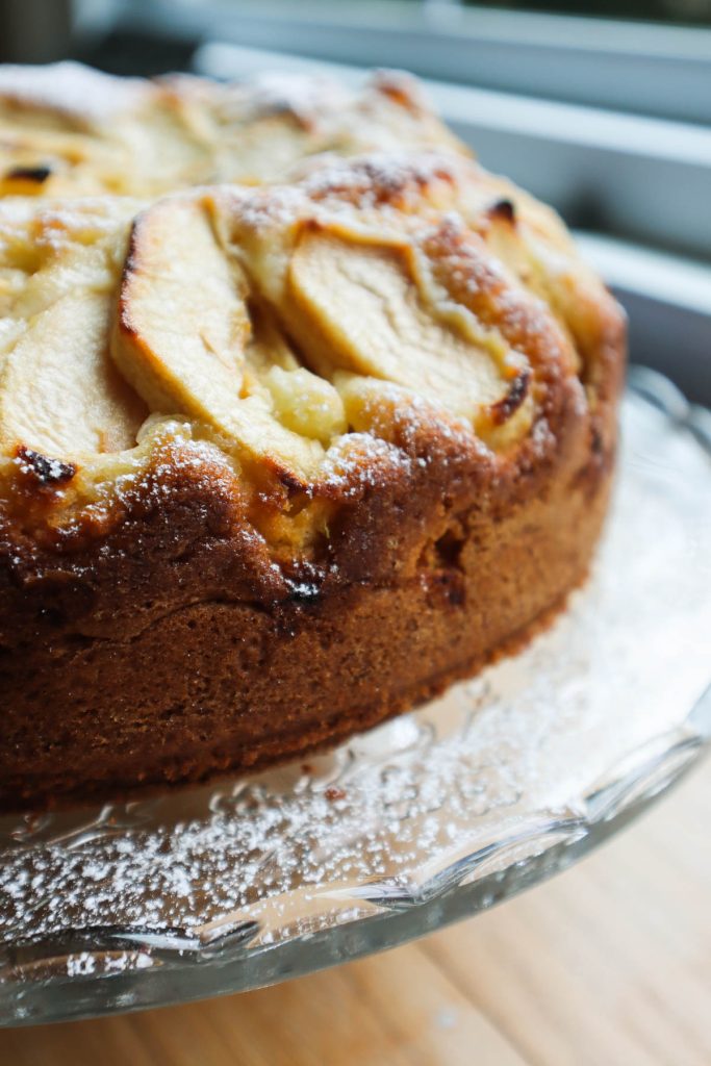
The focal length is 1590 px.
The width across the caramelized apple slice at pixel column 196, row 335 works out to 23 mm.
